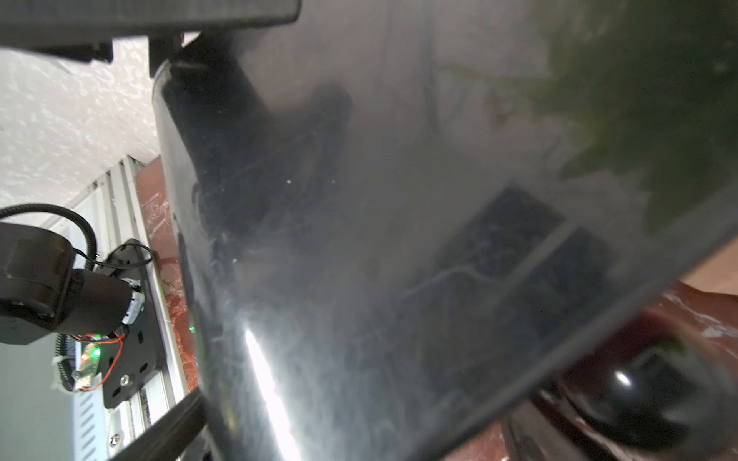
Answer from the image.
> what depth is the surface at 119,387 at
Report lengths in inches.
Somewhere near 10.9 in.
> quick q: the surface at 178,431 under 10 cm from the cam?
Yes.
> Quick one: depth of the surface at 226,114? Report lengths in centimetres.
Close to 10.3 cm.
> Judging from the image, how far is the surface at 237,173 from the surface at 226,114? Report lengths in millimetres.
Around 31 mm.
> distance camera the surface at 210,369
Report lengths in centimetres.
The surface at 210,369 sits about 7.0 cm away.
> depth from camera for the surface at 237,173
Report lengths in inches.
That's 3.5 in.
